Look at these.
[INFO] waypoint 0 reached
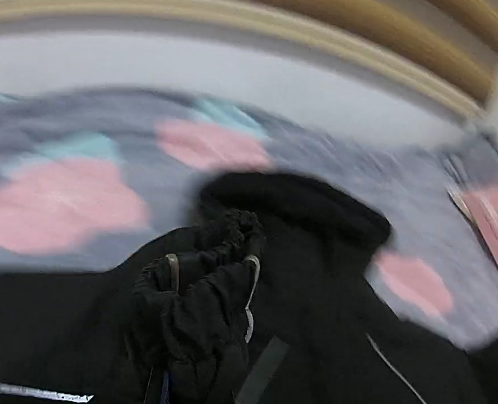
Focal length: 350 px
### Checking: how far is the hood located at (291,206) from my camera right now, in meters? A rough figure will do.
About 0.46 metres from the camera.

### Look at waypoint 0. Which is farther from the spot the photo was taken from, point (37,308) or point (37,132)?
I'd go with point (37,132).

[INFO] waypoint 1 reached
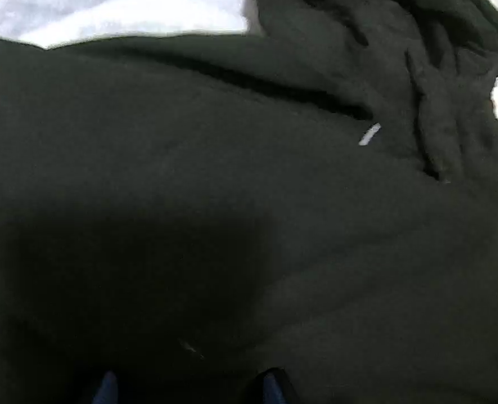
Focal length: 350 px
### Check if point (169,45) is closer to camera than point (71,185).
no

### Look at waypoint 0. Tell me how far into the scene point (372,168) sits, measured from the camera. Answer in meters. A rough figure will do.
I'd say 0.78 metres.

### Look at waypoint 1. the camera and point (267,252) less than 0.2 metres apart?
yes

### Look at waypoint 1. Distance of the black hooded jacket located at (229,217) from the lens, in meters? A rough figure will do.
That's 0.12 metres.

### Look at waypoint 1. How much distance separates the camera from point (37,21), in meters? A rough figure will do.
I'd say 0.17 metres.

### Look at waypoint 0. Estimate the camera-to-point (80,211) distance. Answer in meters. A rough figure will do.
That's 0.41 metres.

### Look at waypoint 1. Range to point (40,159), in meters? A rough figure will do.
Looks like 0.10 metres.

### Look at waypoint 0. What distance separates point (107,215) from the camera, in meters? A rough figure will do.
0.41 metres or so.

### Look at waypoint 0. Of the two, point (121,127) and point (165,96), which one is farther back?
Point (165,96) is the more distant one.

